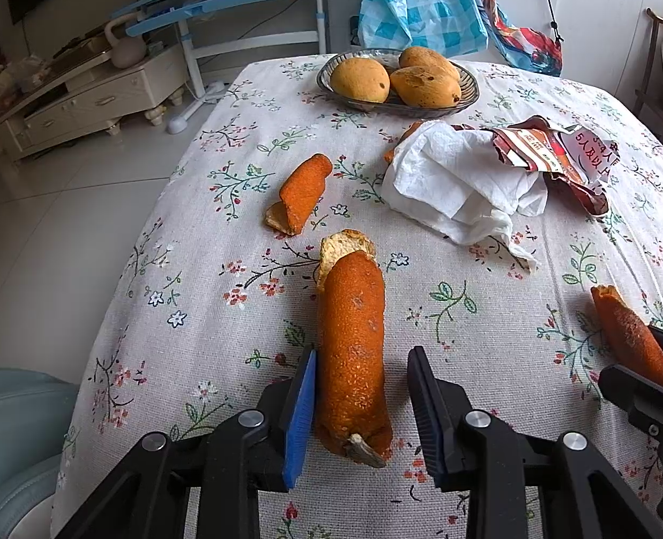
the floral worktop at (202, 257) camera depth (inches) = 6.5
the tissue at (464, 182) camera depth (inches) = 6.0
the shorter peel at (301, 193) camera depth (inches) = 6.7
the long orange peel at (352, 354) camera depth (inches) = 4.3
the spot at (590, 208) camera depth (inches) = 6.3
